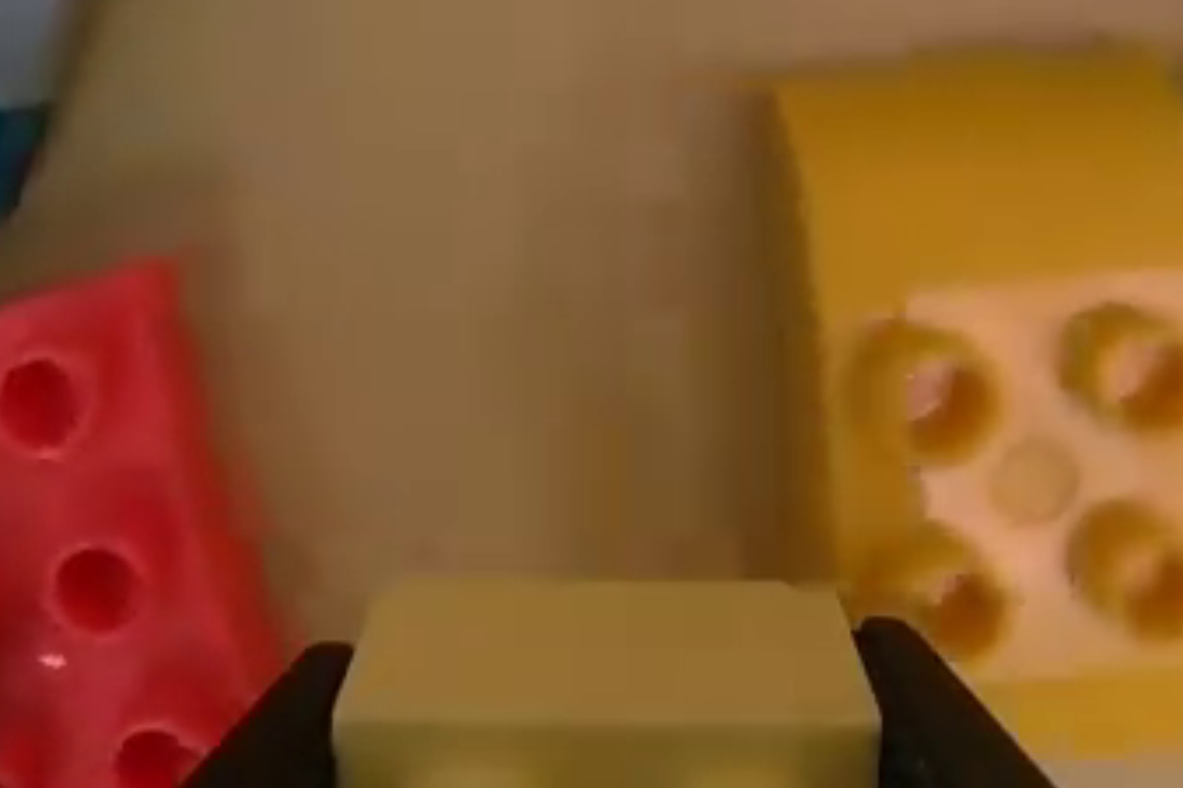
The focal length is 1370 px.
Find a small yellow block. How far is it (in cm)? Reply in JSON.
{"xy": [1016, 446], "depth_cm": 10.8}
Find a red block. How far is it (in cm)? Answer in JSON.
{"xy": [47, 551], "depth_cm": 11.6}
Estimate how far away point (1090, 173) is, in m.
0.109
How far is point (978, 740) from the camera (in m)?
0.074
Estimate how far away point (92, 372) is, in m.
0.114
